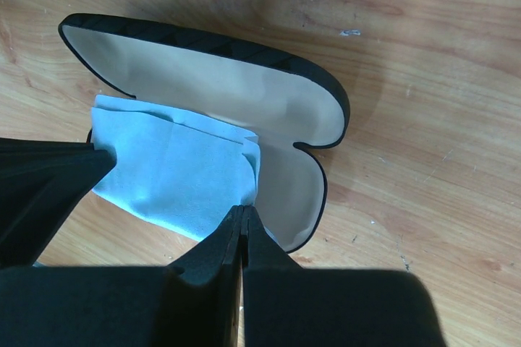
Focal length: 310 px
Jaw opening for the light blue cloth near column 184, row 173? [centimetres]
6.7 cm

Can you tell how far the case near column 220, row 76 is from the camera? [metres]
0.164 m

